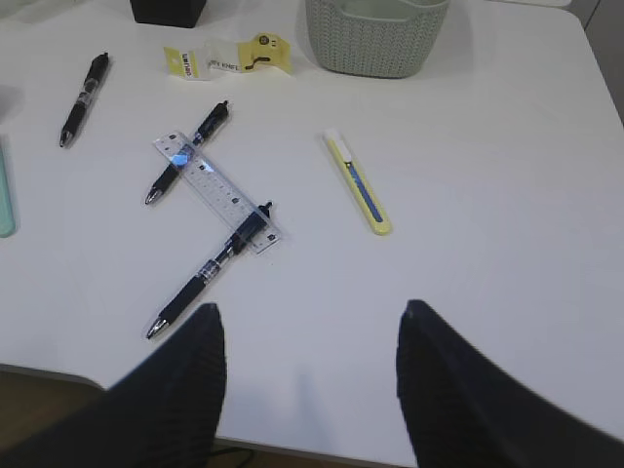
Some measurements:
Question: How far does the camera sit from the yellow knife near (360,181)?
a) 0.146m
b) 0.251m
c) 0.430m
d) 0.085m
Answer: c) 0.430m

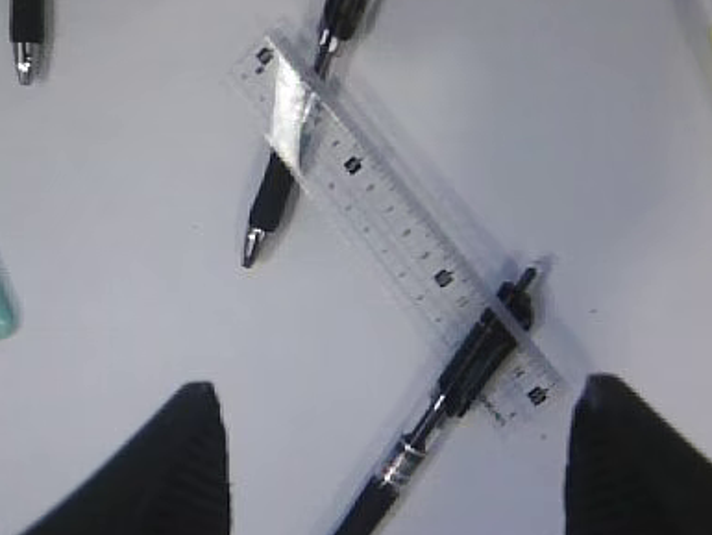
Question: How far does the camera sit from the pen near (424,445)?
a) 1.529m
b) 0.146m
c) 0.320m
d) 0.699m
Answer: c) 0.320m

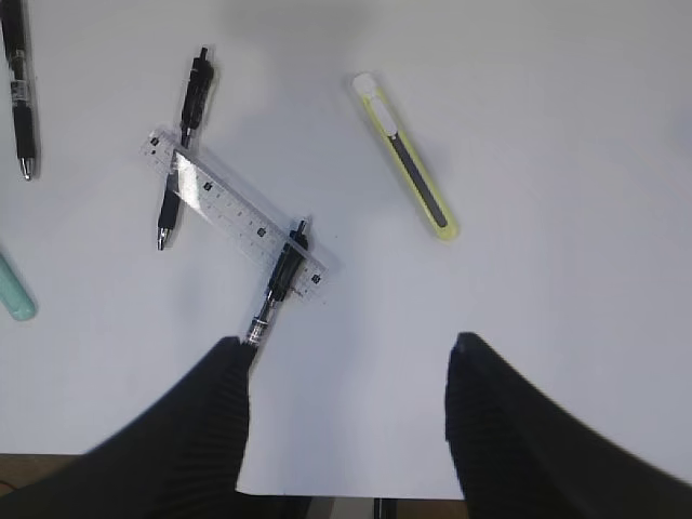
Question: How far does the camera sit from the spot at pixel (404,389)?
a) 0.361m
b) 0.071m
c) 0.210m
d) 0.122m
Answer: a) 0.361m

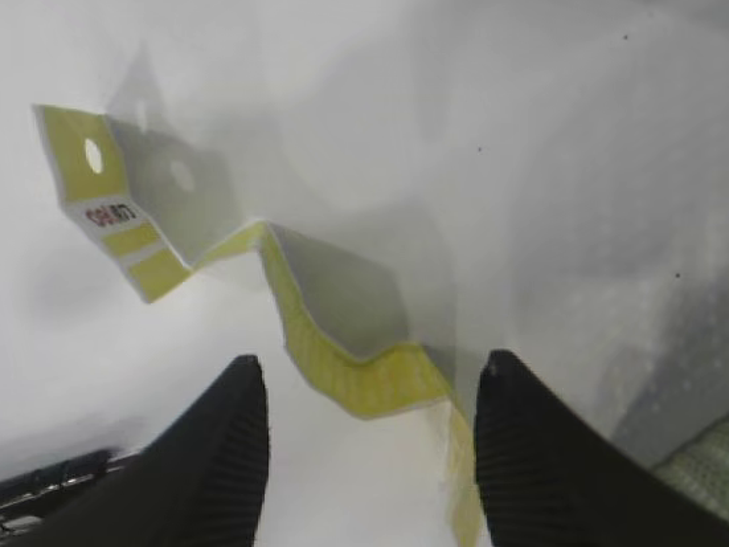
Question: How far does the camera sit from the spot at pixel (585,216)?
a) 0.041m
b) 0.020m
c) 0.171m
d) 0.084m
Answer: c) 0.171m

